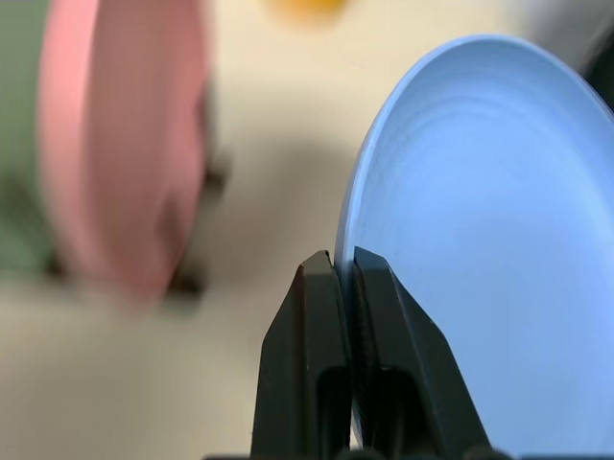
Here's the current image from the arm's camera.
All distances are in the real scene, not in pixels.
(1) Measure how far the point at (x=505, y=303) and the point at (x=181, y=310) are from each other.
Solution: 7.5 in
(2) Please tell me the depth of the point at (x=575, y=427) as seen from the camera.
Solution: 5.8 in
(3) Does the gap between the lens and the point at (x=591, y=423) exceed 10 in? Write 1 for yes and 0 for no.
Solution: 0
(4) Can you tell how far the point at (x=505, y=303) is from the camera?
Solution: 5.7 in
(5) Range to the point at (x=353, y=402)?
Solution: 3.1 in
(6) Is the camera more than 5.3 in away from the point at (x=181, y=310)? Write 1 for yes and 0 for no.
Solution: 1
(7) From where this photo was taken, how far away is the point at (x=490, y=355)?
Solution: 5.4 in
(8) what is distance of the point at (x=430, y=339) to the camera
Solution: 2.7 in
